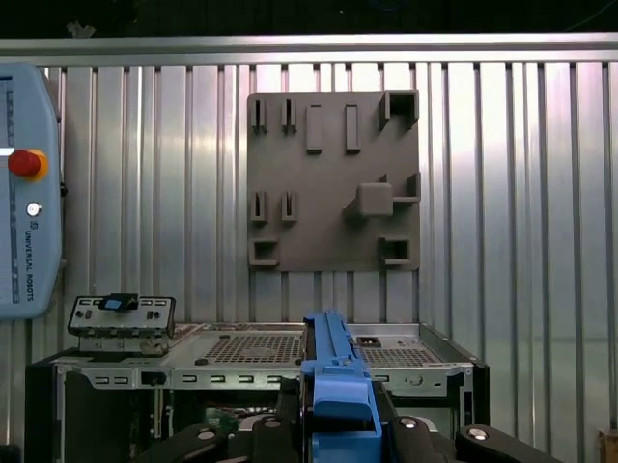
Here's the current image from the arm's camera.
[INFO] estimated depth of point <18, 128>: 433 millimeters
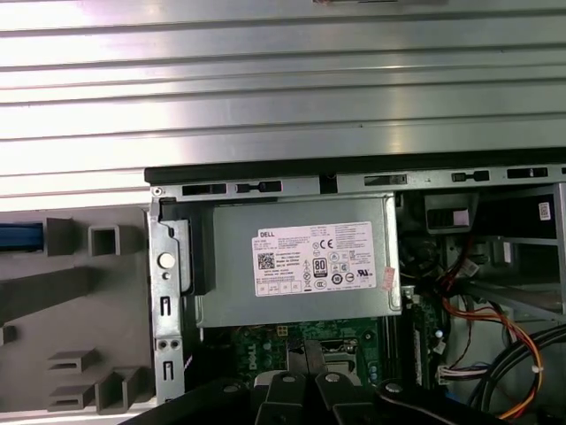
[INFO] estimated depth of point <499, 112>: 391 millimeters
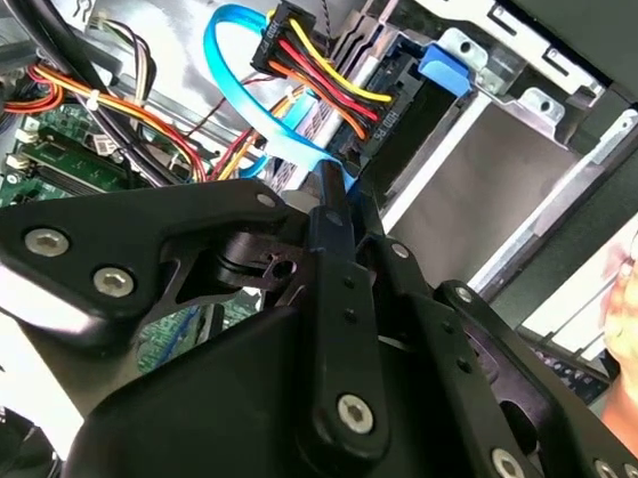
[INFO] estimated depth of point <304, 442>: 64 millimeters
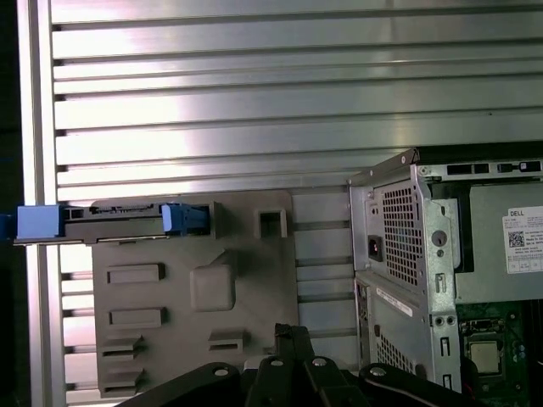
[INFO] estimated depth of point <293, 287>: 365 millimeters
